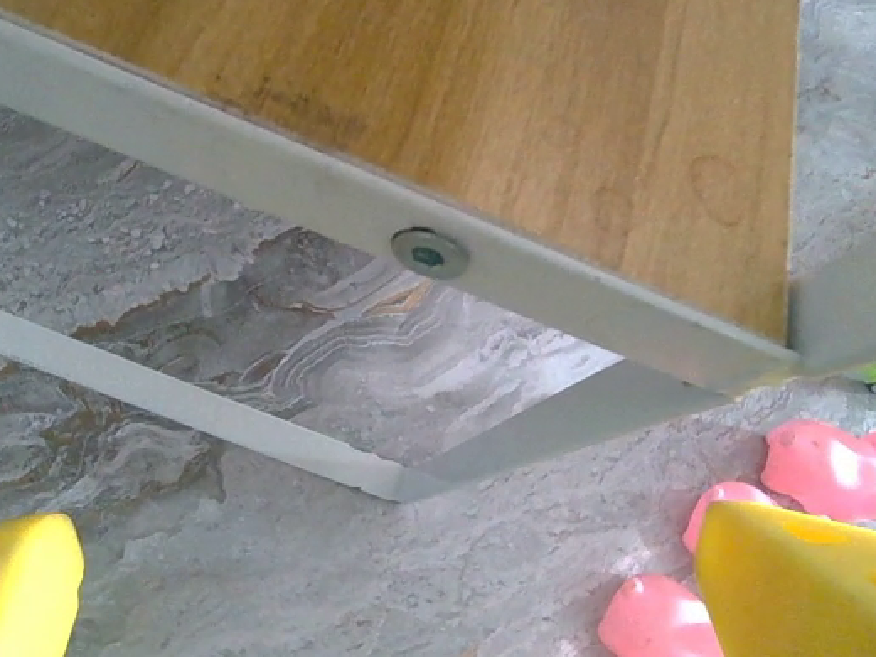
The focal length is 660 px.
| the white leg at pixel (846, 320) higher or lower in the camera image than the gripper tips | Higher |
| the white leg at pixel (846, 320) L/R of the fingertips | Right |
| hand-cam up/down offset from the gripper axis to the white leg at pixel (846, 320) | Up: 1.8 in |
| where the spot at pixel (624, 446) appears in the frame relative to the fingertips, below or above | Above |
